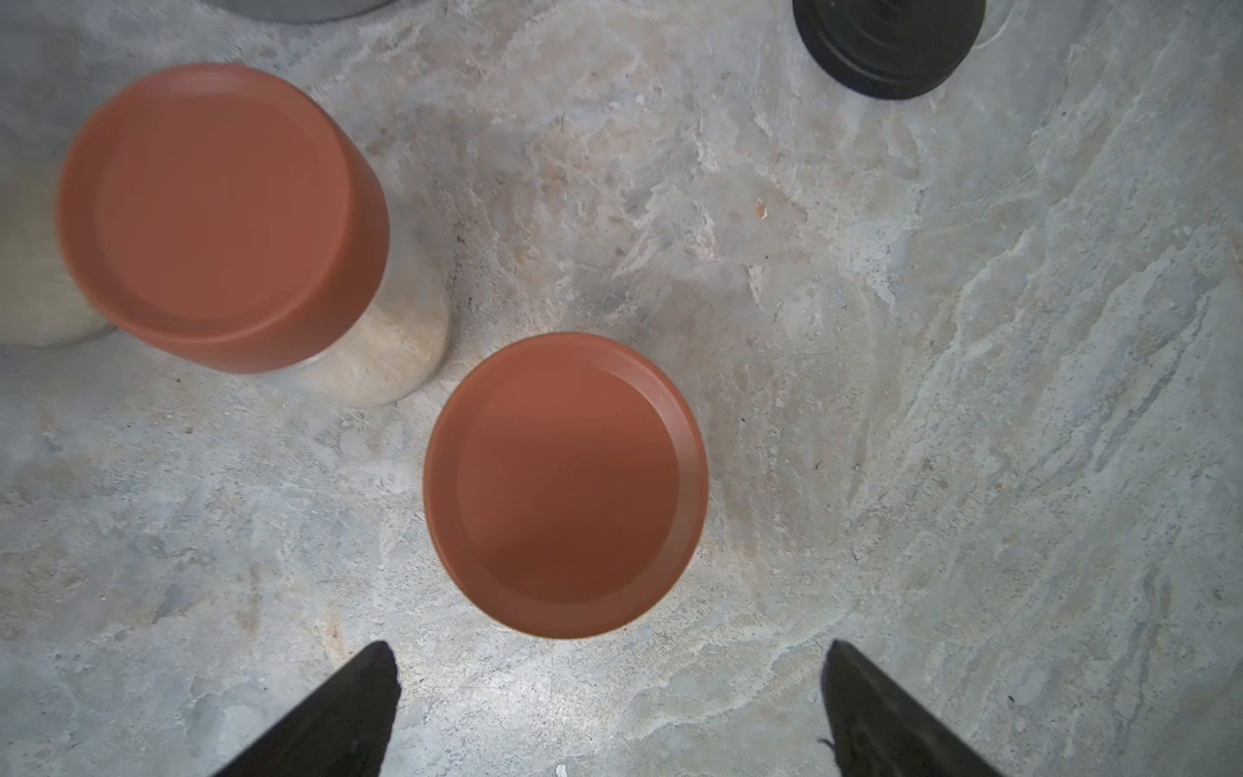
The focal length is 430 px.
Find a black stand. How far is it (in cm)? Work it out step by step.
Position in the image: (891, 46)
Endpoints: (808, 49), (970, 49)
Apparent size = 970 − 808 = 162 px
Real size ≈ 9.6 cm
Depth = focal length × real size ÷ apparent size = 430 × 9.6 ÷ 162 = 25.5 cm
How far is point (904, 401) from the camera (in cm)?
25.1
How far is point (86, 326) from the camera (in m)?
0.21
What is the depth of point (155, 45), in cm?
24.5
